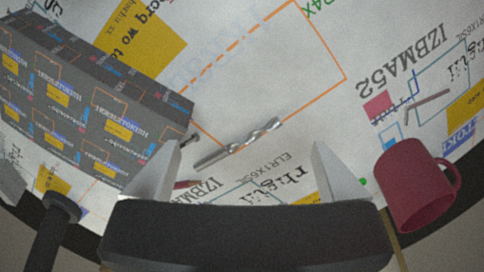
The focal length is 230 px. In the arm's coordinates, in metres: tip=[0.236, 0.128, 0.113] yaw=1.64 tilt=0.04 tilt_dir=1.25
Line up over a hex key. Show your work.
Hex key: pixel (421, 103)
Where the gripper would land: (243, 96)
Offset right in the picture: about 0.202 m
Offset up in the picture: about -0.002 m
Picture right, in the arm's axes = (cos(yaw), sin(yaw)) = (cos(1.64), sin(1.64)) = (-0.069, 0.998)
Picture up, in the arm's axes = (-sin(yaw), cos(yaw)) = (-0.998, -0.069)
Move = offset right * picture right + offset up * picture up = 0.202 * (-0.069, 0.998) + (-0.002) * (-0.998, -0.069) = (-0.012, 0.202) m
New position = tip + move = (0.236, 0.128) + (-0.012, 0.202) = (0.224, 0.330) m
Length of the move = sqrt((-0.012)^2 + 0.202^2) = 0.202 m
Lined up already (within 0.02 m)? 0.202 >= 0.02, so no
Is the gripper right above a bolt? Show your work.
Bolt: pixel (193, 138)
Where the gripper would land: (243, 96)
Offset right in the picture: about -0.050 m
Offset up in the picture: about -0.042 m
Picture right, in the arm's axes = (cos(yaw), sin(yaw)) = (cos(1.64), sin(1.64)) = (-0.069, 0.998)
Picture up, in the arm's axes = (-sin(yaw), cos(yaw)) = (-0.998, -0.069)
Move = offset right * picture right + offset up * picture up = -0.050 * (-0.069, 0.998) + (-0.042) * (-0.998, -0.069) = (0.045, -0.047) m
New position = tip + move = (0.236, 0.128) + (0.045, -0.047) = (0.281, 0.081) m
Length of the move = sqrt(0.045^2 + (-0.047)^2) = 0.065 m
Lined up (within 0.02 m)? 0.065 >= 0.02, so no
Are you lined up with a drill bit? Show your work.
Drill bit: pixel (235, 145)
Where the gripper would land: (243, 96)
Offset right in the picture: about -0.009 m
Offset up in the picture: about -0.054 m
Picture right, in the arm's axes = (cos(yaw), sin(yaw)) = (cos(1.64), sin(1.64)) = (-0.069, 0.998)
Picture up, in the arm's axes = (-sin(yaw), cos(yaw)) = (-0.998, -0.069)
Move = offset right * picture right + offset up * picture up = -0.009 * (-0.069, 0.998) + (-0.054) * (-0.998, -0.069) = (0.055, -0.005) m
New position = tip + move = (0.236, 0.128) + (0.055, -0.005) = (0.291, 0.123) m
Length of the move = sqrt(0.055^2 + (-0.005)^2) = 0.055 m
Lined up (within 0.02 m)? 0.055 >= 0.02, so no
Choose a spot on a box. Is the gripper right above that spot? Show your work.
Box: pixel (83, 100)
Where the gripper would land: (243, 96)
Offset right in the picture: about -0.133 m
Offset up in the picture: about 0.026 m
Picture right, in the arm's axes = (cos(yaw), sin(yaw)) = (cos(1.64), sin(1.64)) = (-0.069, 0.998)
Picture up, in the arm's axes = (-sin(yaw), cos(yaw)) = (-0.998, -0.069)
Move = offset right * picture right + offset up * picture up = -0.133 * (-0.069, 0.998) + 0.026 * (-0.998, -0.069) = (-0.017, -0.135) m
New position = tip + move = (0.236, 0.128) + (-0.017, -0.135) = (0.219, -0.007) m
Length of the move = sqrt((-0.017)^2 + (-0.135)^2) = 0.136 m
Lined up (within 0.02 m)? 0.136 >= 0.02, so no
